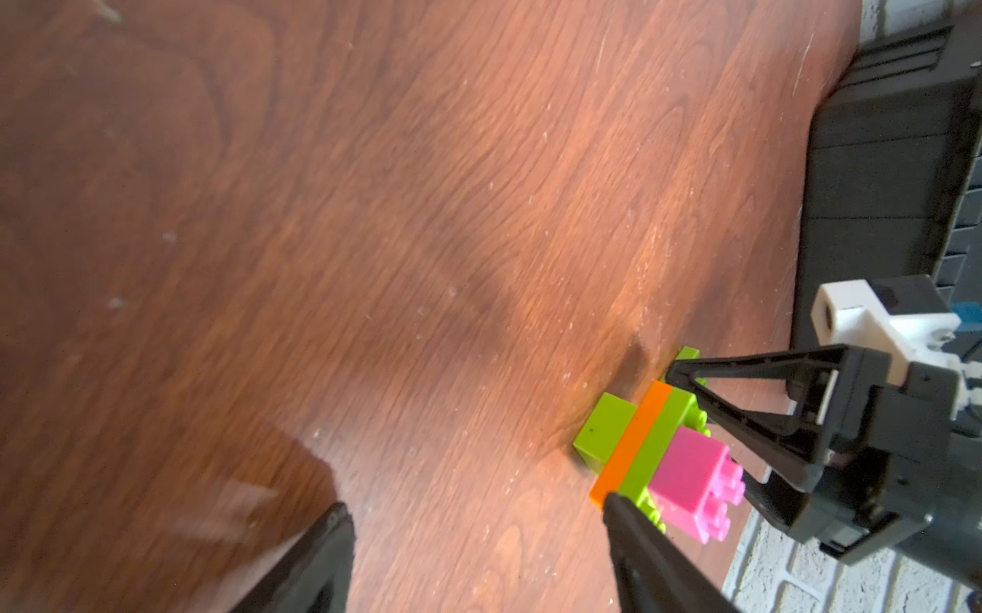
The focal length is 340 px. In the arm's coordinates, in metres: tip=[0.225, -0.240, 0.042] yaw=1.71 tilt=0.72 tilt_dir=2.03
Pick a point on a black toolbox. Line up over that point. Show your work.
Black toolbox: at (892, 160)
Where the gripper would land: (427, 455)
Error right in the image ≈ 0.417 m
Error up in the image ≈ 0.116 m
Image right, in the arm's axes = (cos(yaw), sin(yaw)) = (cos(1.71), sin(1.71)) = (-0.139, 0.990)
Image up, in the arm's axes = (-sin(yaw), cos(yaw)) = (-0.990, -0.139)
Move = error right · image right + error up · image up = 0.417 · (-0.139, 0.990) + 0.116 · (-0.990, -0.139) = (-0.173, 0.397) m
Goal = tip + move = (0.225, -0.240) + (-0.173, 0.397) = (0.052, 0.157) m
Distance to move = √((-0.173)² + 0.397²) = 0.433 m
Already lined up (within 0.02 m)? 0.433 ≥ 0.02, so no
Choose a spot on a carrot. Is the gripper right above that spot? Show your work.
Carrot: at (654, 456)
Where the gripper would land: (427, 455)
Error right in the image ≈ 0.095 m
Error up in the image ≈ -0.024 m
Image right, in the arm's axes = (cos(yaw), sin(yaw)) = (cos(1.71), sin(1.71)) = (-0.139, 0.990)
Image up, in the arm's axes = (-sin(yaw), cos(yaw)) = (-0.990, -0.139)
Move = error right · image right + error up · image up = 0.095 · (-0.139, 0.990) + (-0.024) · (-0.990, -0.139) = (0.011, 0.097) m
Goal = tip + move = (0.225, -0.240) + (0.011, 0.097) = (0.236, -0.143) m
Distance to move = √(0.011² + 0.097²) = 0.098 m
Lined up (within 0.02 m)? 0.098 ≥ 0.02, so no
